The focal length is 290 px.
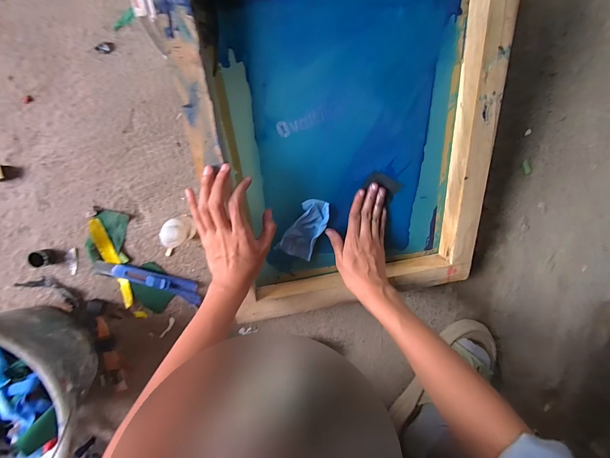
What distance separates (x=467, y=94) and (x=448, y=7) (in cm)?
10.0

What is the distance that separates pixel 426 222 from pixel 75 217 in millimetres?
530

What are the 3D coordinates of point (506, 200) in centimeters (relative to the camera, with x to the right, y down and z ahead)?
(35.3, -4.9, 51.5)

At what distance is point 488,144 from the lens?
383 millimetres

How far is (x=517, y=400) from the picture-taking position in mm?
565

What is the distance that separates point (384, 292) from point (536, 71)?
1.595 ft

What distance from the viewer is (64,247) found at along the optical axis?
1.427 ft

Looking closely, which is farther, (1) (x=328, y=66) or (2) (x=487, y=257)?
(2) (x=487, y=257)

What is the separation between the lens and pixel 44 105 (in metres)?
0.42

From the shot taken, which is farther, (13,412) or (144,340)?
(144,340)

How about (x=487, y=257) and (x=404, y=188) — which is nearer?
(x=404, y=188)

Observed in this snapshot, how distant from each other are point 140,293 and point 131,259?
0.05 meters

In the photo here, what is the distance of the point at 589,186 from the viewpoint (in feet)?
1.77

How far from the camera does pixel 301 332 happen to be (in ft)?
1.60

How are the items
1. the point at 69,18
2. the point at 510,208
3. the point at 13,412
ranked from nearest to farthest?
the point at 13,412
the point at 69,18
the point at 510,208

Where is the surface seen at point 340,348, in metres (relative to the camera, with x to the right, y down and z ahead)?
(0.061, 0.203, 0.498)

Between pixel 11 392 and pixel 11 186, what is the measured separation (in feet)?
0.90

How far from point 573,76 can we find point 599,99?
0.227 ft

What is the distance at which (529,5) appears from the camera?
0.49 metres

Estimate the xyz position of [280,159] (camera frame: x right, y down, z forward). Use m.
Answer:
(-0.033, -0.091, 0.386)

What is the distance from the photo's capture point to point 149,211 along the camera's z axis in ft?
1.46

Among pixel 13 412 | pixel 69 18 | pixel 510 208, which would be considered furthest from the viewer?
pixel 510 208

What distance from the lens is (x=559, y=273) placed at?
54.0 cm
